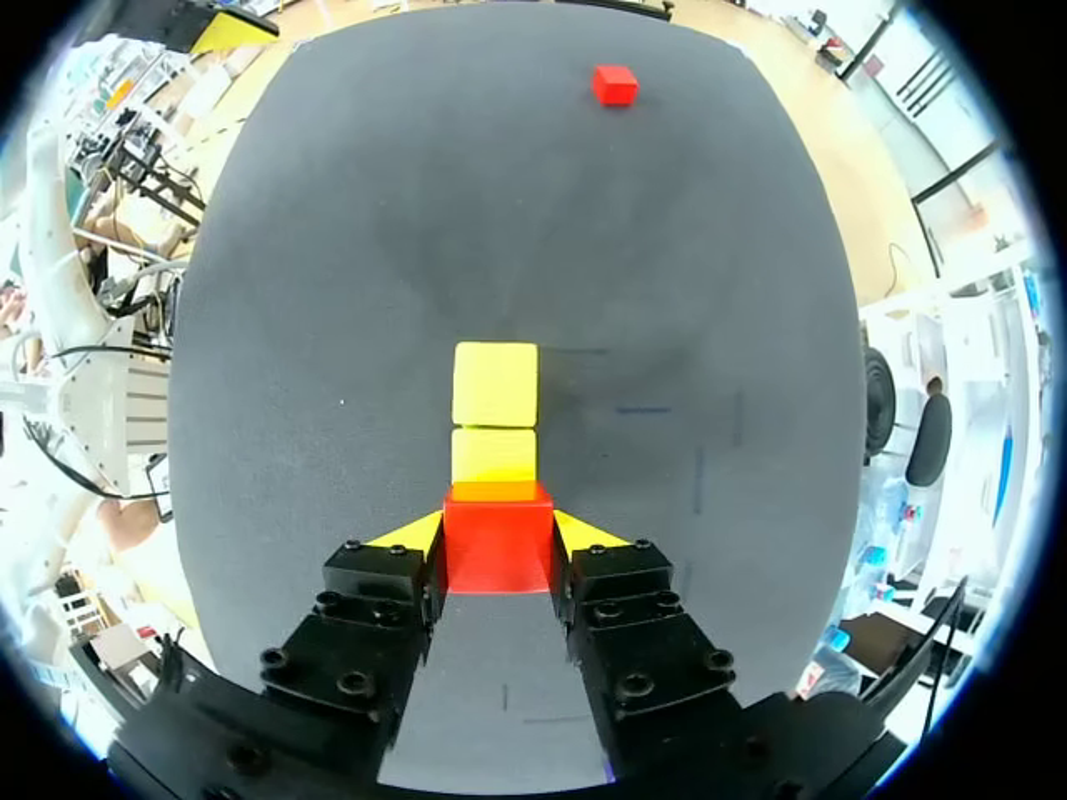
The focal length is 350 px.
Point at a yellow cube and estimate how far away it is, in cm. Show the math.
Position in the image: (494, 375)
Edge pixels: (453, 383), (536, 386)
Span in pixels = sqrt((536 - 453)**2 + (386 - 383)**2) = 83 px
Actual span ~ 3.0 cm
Distance = focal length * actual span / span in pixels = 350 * 3.0 / 83 = 12.7 cm
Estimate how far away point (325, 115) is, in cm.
23.9
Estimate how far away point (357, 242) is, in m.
0.225
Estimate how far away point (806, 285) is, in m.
0.211
